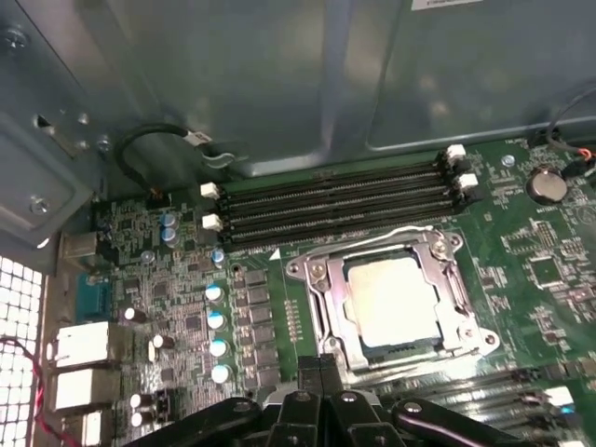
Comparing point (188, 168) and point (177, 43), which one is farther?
point (188, 168)

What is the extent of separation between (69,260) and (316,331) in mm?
132

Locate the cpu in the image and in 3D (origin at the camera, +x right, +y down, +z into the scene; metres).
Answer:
[391, 300], at (0.050, 0.038, 0.192)

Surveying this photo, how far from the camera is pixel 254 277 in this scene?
0.656 feet

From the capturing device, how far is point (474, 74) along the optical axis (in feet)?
0.60

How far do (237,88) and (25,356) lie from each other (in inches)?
5.73

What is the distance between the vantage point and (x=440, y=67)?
0.17 m

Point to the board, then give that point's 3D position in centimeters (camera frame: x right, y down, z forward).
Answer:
[178, 298], at (-6.5, 3.9, 20.3)

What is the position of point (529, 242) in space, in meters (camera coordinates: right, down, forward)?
(0.135, 0.009, 0.212)

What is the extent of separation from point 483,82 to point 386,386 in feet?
0.53

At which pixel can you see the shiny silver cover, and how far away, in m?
[321, 302], 0.196 m

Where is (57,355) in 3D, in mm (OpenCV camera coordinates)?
(-106, 57, 163)

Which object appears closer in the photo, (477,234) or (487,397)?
(487,397)

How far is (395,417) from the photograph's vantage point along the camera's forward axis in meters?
0.11

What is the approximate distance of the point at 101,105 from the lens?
0.529ft

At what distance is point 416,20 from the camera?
148 mm

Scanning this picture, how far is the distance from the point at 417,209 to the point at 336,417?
147 millimetres

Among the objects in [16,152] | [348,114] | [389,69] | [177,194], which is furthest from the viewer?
[177,194]

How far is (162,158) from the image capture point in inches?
7.86

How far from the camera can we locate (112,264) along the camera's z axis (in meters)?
0.20
